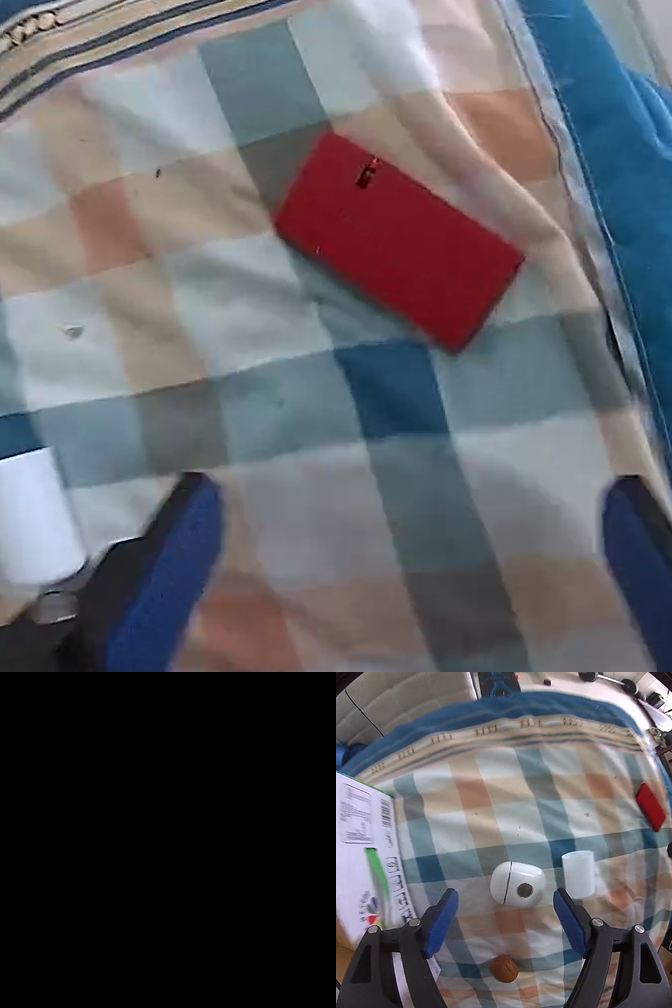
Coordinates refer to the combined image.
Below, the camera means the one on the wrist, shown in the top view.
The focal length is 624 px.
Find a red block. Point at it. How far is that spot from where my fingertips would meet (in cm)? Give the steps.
Where the fingertips would meet: at (415, 491), depth ~ 12.9 cm
Red block: at (401, 244), depth ~ 16.6 cm
Forward = object depth - fingertip depth = 16.6 - 12.9 = 3.7 cm
Right of the fingertips ~ -0.3 cm
Down from the fingertips ~ -5.7 cm
Distance = sqrt(forward**2 + right**2 + down**2) = sqrt(3.7**2 + (-0.3)**2 + (-5.7)**2) = 6.8 cm
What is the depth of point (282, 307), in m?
0.176
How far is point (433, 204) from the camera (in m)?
0.164
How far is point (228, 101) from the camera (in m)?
0.174
